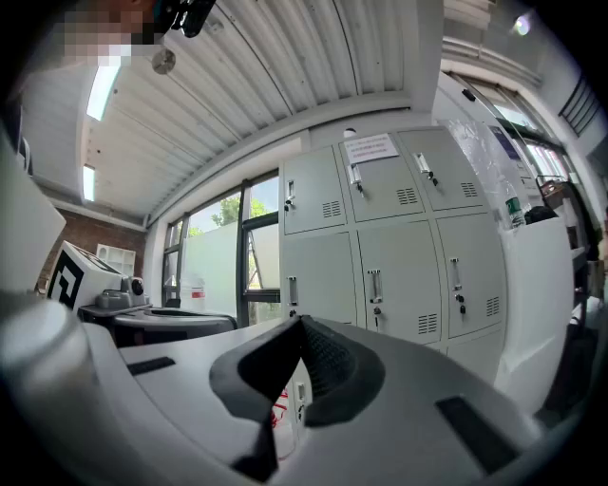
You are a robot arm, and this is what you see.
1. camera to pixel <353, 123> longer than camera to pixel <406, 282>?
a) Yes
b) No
a)
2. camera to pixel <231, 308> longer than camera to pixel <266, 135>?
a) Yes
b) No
a)
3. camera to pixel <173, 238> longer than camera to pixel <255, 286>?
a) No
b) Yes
b)
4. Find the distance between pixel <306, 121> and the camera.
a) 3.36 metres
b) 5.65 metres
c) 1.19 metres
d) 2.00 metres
c)
